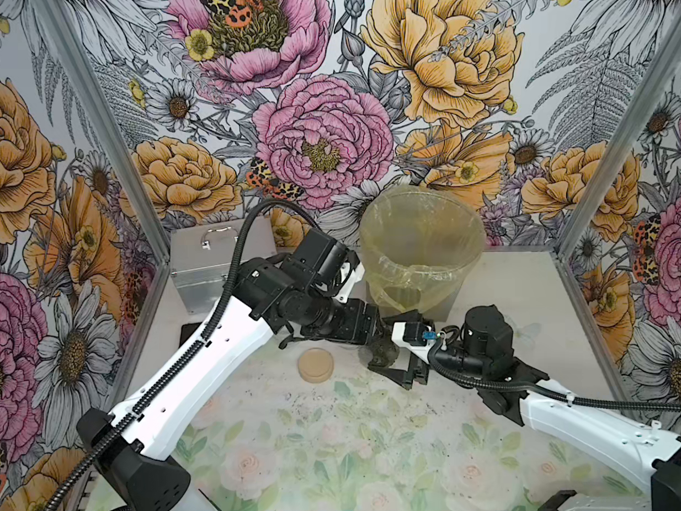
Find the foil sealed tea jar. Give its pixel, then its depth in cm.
(382, 356), 75.5 cm
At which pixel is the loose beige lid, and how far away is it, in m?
(315, 365), 0.996 m
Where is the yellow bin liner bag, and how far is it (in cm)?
(420, 242), 102.3 cm
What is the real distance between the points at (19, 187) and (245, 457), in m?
0.645
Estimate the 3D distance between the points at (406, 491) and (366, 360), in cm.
29.1
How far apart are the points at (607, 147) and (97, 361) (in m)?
1.302
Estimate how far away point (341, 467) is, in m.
0.848
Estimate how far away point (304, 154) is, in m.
1.039
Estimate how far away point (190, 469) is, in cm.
84.4
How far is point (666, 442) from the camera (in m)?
0.463
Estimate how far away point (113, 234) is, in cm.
101.8
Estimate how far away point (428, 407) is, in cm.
92.5
